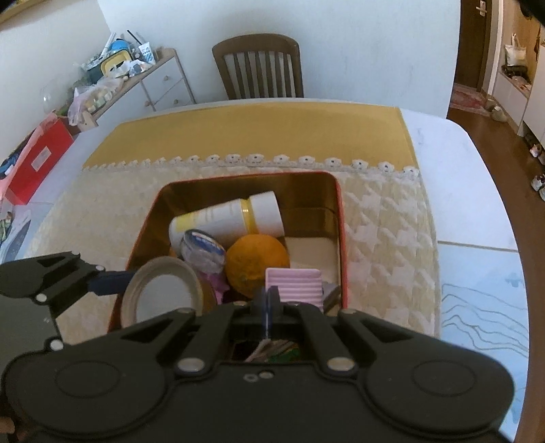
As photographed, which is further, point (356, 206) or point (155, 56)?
point (155, 56)

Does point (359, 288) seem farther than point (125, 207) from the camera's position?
No

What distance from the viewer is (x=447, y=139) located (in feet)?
1.009

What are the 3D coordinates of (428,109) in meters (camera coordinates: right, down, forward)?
(0.759, -0.576, 0.908)

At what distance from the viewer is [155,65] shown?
0.861 m

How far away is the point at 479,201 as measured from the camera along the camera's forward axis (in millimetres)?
238

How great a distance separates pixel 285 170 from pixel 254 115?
16.5 centimetres

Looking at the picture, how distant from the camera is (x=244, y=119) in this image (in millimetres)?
412

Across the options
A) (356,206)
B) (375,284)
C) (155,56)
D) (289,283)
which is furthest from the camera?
(155,56)

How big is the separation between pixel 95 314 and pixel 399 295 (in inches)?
13.24

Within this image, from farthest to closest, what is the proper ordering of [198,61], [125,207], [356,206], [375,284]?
[198,61] > [125,207] > [356,206] > [375,284]

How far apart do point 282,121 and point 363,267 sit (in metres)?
0.276

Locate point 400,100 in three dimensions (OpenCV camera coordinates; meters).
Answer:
(0.606, -0.601, 0.923)

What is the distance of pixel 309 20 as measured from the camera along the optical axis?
0.733m

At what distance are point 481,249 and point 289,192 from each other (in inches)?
8.97

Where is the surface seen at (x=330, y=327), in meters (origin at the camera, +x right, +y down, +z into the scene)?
(0.021, 0.031, 0.076)

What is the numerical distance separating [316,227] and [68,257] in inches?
9.06

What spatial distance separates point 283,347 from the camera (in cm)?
16.8

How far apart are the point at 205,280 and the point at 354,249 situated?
146 mm

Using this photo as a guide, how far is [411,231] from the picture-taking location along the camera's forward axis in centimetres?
23.6

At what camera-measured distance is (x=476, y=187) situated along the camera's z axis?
25.0cm

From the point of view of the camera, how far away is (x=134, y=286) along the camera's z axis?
16.9cm

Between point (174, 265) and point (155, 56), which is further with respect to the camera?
point (155, 56)
